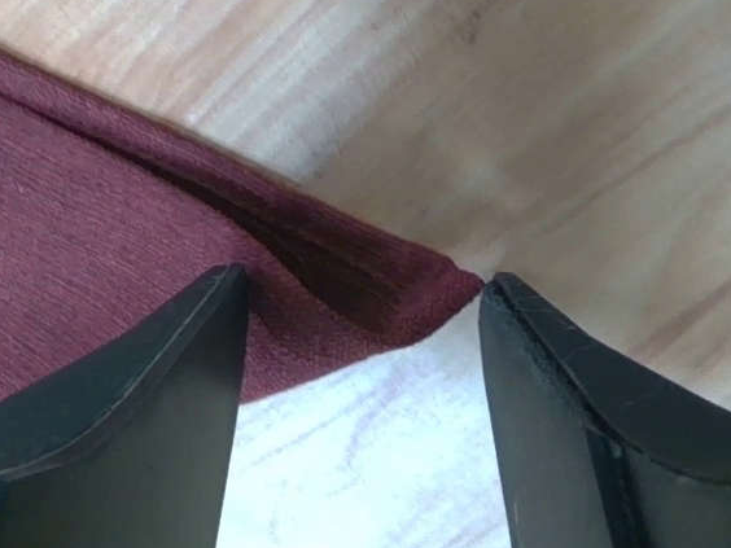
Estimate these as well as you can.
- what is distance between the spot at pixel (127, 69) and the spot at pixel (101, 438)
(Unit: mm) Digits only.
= 98
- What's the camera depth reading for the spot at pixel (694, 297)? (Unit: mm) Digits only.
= 141
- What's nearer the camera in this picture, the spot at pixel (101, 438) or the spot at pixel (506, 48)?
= spot at pixel (101, 438)
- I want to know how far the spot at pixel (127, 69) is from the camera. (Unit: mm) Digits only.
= 158
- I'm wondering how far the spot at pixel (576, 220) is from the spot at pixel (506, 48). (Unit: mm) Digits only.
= 32
